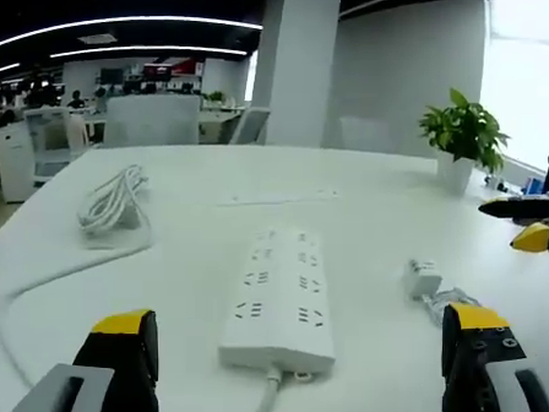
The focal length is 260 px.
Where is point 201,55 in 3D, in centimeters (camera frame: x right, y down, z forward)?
(-160.8, -314.0, 467.9)

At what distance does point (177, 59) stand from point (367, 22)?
3888 mm

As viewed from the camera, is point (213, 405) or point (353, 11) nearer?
point (213, 405)

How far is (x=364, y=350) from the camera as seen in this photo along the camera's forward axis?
202mm

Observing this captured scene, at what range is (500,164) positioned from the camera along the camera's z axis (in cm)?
65.1

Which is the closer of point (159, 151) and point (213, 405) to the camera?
point (213, 405)

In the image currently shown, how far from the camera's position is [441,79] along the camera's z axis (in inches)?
75.15

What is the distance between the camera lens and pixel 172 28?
3.96 meters

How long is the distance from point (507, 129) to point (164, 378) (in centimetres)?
250.4

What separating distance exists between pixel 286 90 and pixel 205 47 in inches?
128.54

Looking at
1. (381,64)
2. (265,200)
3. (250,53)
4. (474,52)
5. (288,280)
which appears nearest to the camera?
(288,280)

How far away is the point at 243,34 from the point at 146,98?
4.66m

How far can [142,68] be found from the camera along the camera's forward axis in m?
4.33

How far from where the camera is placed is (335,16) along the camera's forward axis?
2.33 m

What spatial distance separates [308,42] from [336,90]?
45.08 inches

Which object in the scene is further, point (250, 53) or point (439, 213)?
point (250, 53)

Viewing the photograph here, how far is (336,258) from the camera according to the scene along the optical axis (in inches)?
13.66

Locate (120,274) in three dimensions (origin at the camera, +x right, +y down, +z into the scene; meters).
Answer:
(-0.183, 0.082, 0.261)

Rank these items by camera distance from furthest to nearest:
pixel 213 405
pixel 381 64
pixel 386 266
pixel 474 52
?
pixel 381 64, pixel 474 52, pixel 386 266, pixel 213 405

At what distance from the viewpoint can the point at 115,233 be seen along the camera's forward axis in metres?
0.33

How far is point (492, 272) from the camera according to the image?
304mm

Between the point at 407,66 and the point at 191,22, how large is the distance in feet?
12.96

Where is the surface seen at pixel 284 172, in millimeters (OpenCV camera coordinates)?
(29, -93, 717)
